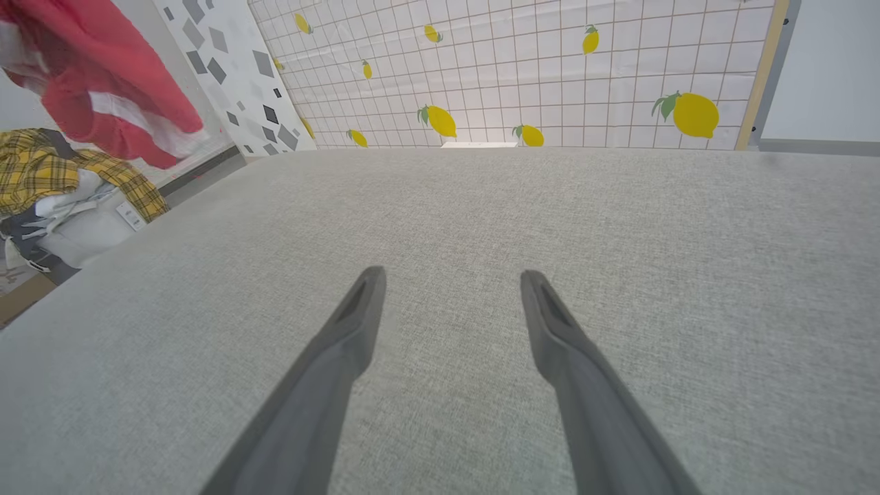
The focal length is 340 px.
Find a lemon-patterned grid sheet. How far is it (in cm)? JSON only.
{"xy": [423, 73], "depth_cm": 89.0}
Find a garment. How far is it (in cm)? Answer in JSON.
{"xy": [86, 29], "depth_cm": 30.4}
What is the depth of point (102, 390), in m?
0.217
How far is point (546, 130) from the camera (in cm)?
83.0
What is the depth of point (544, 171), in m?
0.297
